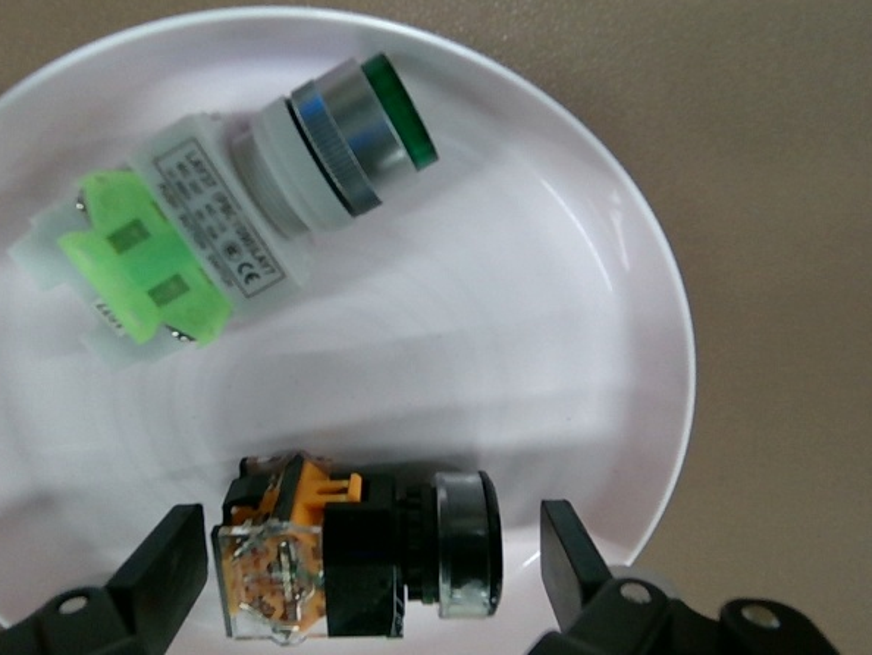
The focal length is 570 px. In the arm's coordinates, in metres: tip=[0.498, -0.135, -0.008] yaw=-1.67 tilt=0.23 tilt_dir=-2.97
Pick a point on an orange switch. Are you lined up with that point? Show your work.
Orange switch: at (355, 549)
Spot straight below the gripper: (372, 511)
Gap right in the picture ~ -0.004 m
Gap up in the picture ~ 0.014 m (measured parallel to the ground, though from here the point appears below the landing spot)
Picture right, in the arm's axes = (cos(yaw), sin(yaw)) = (cos(-1.67), sin(-1.67)) = (-0.099, -0.995)
Picture up, in the arm's axes = (-sin(yaw), cos(yaw)) = (0.995, -0.099)
Move = gap right * picture right + gap up * picture up = -0.004 * (-0.099, -0.995) + 0.014 * (0.995, -0.099) = (0.014, 0.003) m
Target = tip + move = (0.498, -0.135) + (0.014, 0.003) = (0.512, -0.132) m
Distance to move = sqrt(0.014**2 + 0.003**2) = 0.014 m
Lined up (within 0.02 m)? 0.014 < 0.02, so yes
